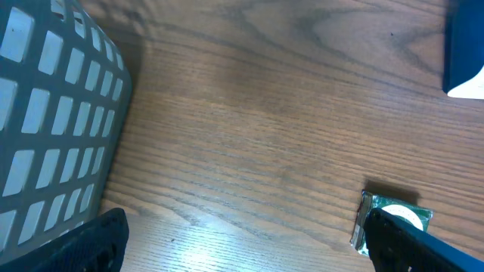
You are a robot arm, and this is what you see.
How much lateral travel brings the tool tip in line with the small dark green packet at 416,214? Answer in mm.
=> right 175
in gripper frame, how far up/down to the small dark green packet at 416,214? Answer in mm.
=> down 108
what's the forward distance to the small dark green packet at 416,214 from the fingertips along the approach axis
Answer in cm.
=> 11.6
